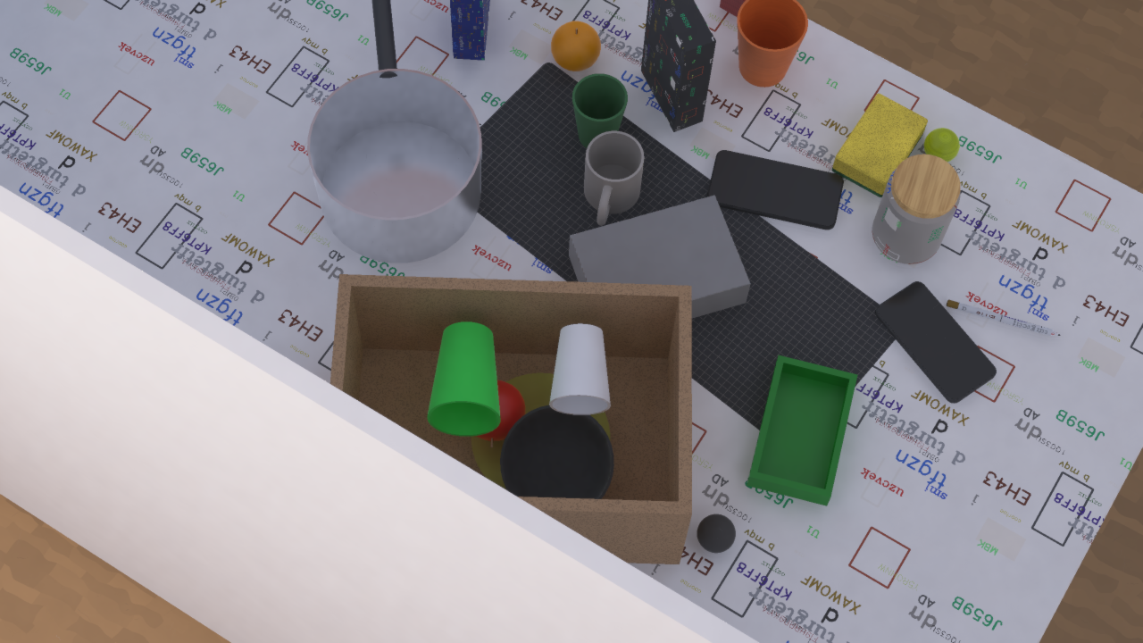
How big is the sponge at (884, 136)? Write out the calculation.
Real size: about 11.5 cm
Edges: (854, 182), (904, 107)
Apparent size = sqrt((904 - 854)^2 + (182 - 107)^2) = 90 px
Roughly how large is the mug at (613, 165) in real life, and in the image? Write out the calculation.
Real size: about 9.7 cm
Edges: (611, 213), (616, 131)
Apparent size = sqrt((616 - 611)^2 + (213 - 131)^2) = 82 px
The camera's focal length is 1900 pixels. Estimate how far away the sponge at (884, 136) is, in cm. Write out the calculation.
Distance = focal length * real size / apparent size = 1900 * 11.5 / 90 = 242.8 cm
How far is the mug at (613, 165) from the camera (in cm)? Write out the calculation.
Distance = focal length * real size / apparent size = 1900 * 9.7 / 82 = 224.8 cm
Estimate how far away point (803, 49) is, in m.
2.379
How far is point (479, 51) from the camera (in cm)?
234.2
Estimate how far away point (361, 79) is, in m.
2.217
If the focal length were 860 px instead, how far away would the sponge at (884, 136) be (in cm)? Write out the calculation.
Distance = focal length * real size / apparent size = 860 * 11.5 / 90 = 109.9 cm
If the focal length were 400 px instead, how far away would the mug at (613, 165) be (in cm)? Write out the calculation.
Distance = focal length * real size / apparent size = 400 * 9.7 / 82 = 47.3 cm
